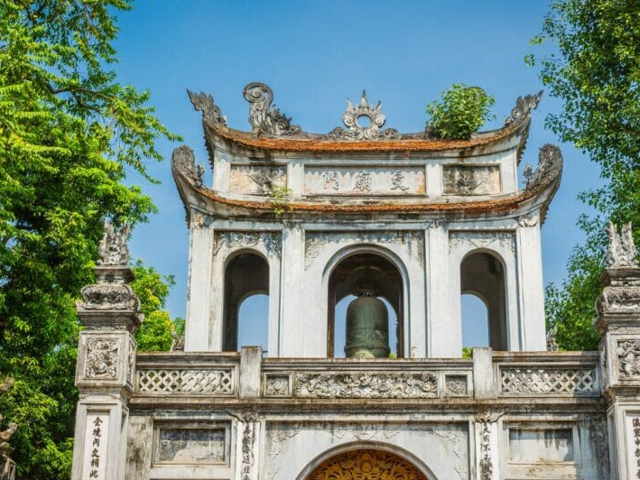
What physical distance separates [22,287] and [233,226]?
493 cm

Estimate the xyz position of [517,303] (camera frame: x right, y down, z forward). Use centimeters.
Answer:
(322, 104, 1506)

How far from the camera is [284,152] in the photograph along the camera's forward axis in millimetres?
16188

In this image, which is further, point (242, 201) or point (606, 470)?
point (242, 201)

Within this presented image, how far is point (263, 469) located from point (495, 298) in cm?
702

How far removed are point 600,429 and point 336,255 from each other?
5.57 m

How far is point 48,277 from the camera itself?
1788cm

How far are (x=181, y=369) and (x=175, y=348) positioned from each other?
488 cm

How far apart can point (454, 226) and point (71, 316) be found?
7696 millimetres

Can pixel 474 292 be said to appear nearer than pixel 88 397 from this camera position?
No

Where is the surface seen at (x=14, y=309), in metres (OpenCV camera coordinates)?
(-5.78, 1.33, 18.00)

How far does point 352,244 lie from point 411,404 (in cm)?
439

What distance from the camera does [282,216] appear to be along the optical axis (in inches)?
613

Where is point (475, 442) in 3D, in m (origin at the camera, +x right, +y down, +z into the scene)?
(1.91, 2.50, 11.39)

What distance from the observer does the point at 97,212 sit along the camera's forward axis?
19394 mm

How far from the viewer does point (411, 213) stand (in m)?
15.5

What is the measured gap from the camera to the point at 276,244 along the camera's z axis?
51.1ft

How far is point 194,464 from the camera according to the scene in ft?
37.9

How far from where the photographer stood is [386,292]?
1696 centimetres

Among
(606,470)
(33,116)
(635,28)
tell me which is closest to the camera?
(606,470)

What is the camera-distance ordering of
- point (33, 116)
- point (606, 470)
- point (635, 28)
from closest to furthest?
point (606, 470) → point (33, 116) → point (635, 28)

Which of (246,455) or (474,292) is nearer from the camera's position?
(246,455)

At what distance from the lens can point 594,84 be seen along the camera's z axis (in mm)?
20471
